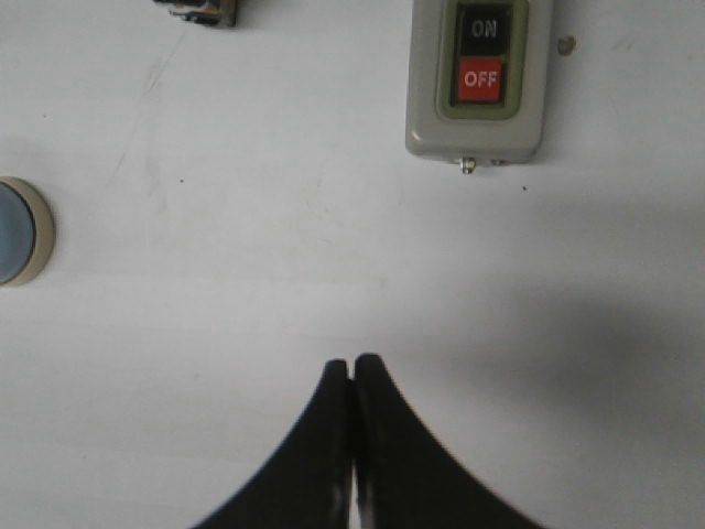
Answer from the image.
[INFO] distance from the spot at (199,259) to the spot at (629,86) (inches): 9.5
[INFO] measured depth of the spot at (399,54) (inches): 11.3
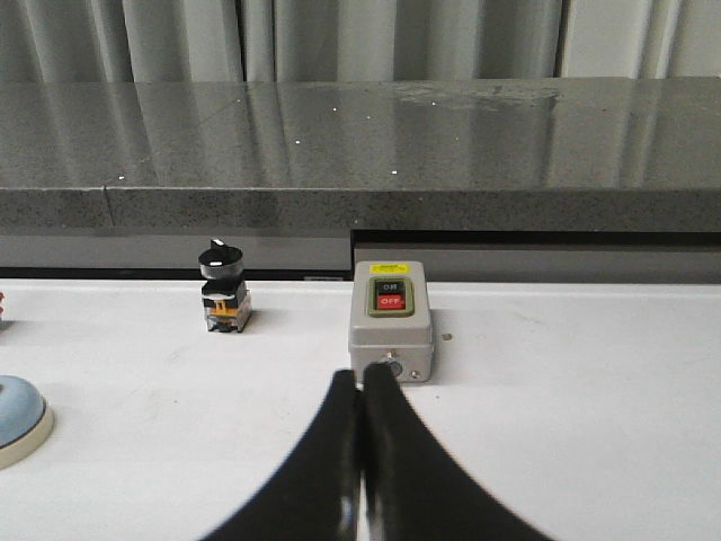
[INFO] distance from the spot at (94,290) to the spot at (521,34) (inches): 35.2
[INFO] measured depth of the spot at (277,63) (inches): 41.3
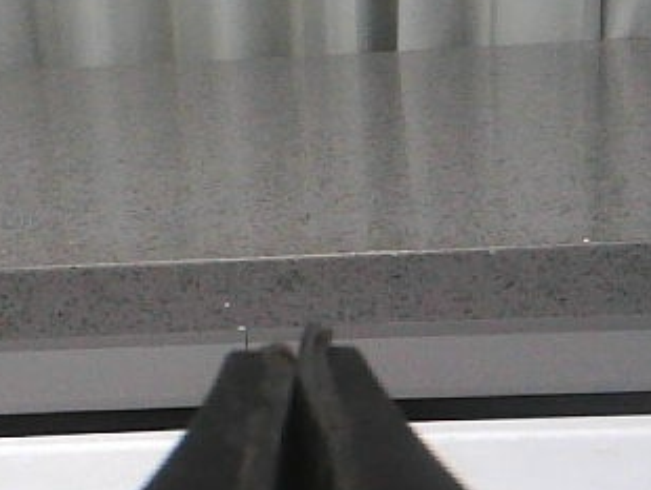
[INFO] distance from the spot at (3,263) to the spot at (332,369) (inches): 18.1
[INFO] measured depth of the spot at (332,369) (inches): 4.5
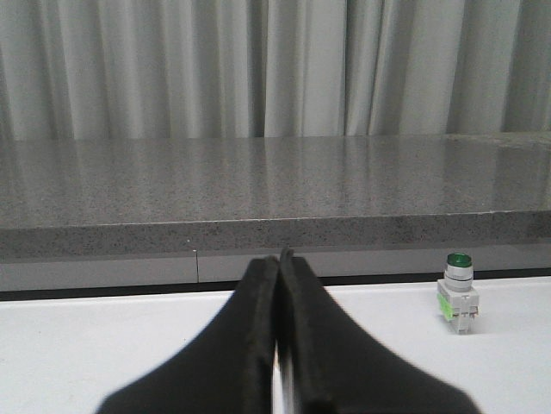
[INFO] distance from the spot at (492,69) to the spot at (256,247) (inches): 37.6
[INFO] measured depth of the spot at (504,127) (inches): 46.7
